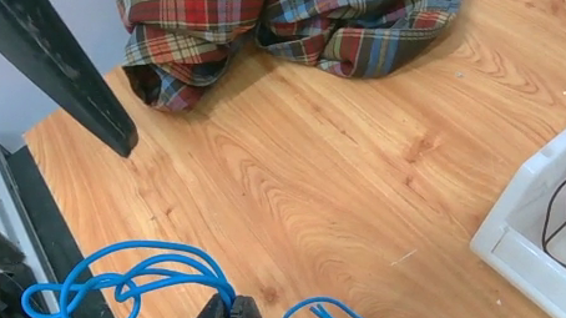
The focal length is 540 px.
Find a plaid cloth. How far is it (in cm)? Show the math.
Position in the image: (343, 5)
Opposite edges: (126, 26), (445, 26)
Span in pixels = 445 - 126 = 319 px
True span ≈ 28.2 cm
Depth = focal length * true span / span in pixels = 540 * 28.2 / 319 = 47.7 cm
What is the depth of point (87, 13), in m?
0.585
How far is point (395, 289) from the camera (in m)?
0.387
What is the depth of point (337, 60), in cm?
48.8
